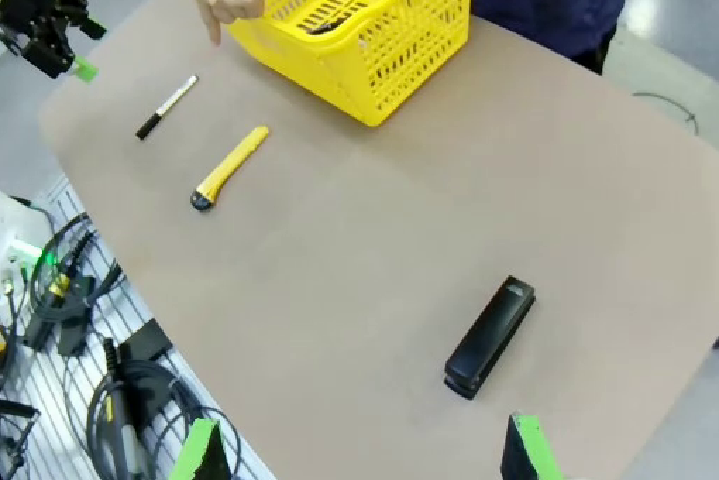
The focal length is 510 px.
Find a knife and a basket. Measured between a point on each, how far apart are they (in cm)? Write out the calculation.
Knife: pixel (231, 167), depth ≈ 68.1 cm
Basket: pixel (401, 23), depth ≈ 49.9 cm
Gap across the image ≈ 24.6 cm
Depth gap = 68.1 − 49.9 = 18.2 cm
Distance = √(gap across the image² + depth gap²) = √(24.6² + 18.2²) = 30.6 cm
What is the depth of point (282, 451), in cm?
54.0
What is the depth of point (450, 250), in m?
0.537
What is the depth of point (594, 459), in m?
0.406
